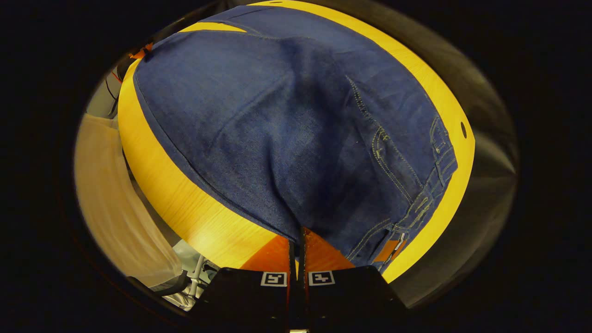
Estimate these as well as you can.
Check whether the distance from the camera to the spot at pixel (315, 88) exceeds 0.3 meters. Return a boolean. Answer: false
distance camera the spot at pixel (243, 163)
Report lengths in m. Answer: 0.123 meters
How far does the spot at pixel (300, 226) lie from the point of view of this shot in m? Answer: 0.131 meters
